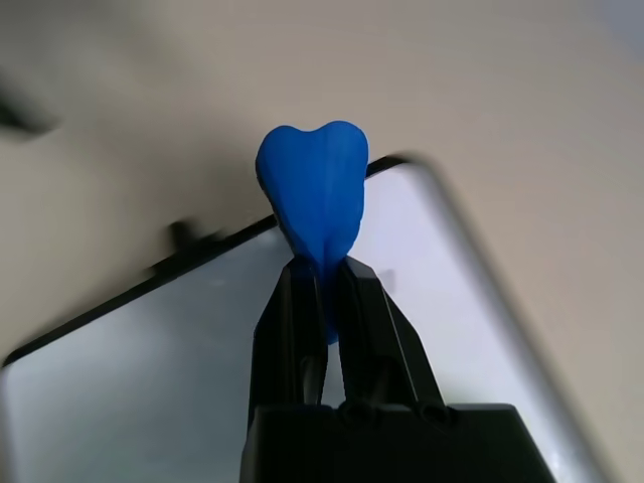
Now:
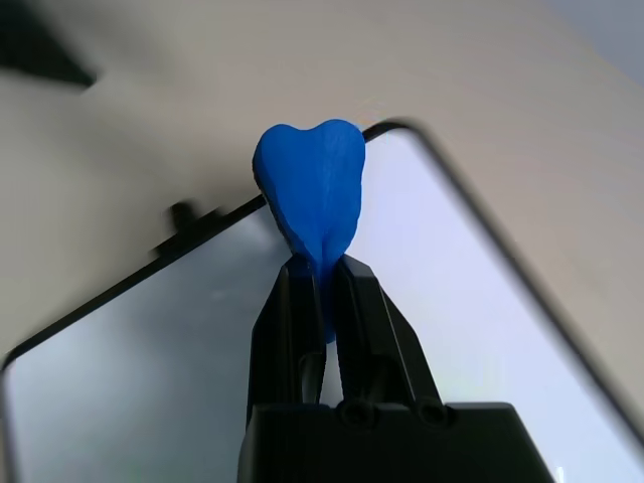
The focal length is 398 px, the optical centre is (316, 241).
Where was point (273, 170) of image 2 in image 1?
moved
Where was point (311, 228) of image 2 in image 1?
moved
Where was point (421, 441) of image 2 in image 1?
on the gripper
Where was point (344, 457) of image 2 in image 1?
on the gripper
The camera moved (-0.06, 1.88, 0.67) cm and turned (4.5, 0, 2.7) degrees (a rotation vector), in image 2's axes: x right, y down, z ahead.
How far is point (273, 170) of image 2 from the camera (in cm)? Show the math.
Match in image 1: it moved, so can't triangulate
Estimated depth ≈ 12.9 cm
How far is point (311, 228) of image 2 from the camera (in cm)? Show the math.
Match in image 1: it moved, so can't triangulate
Estimated depth ≈ 12.5 cm
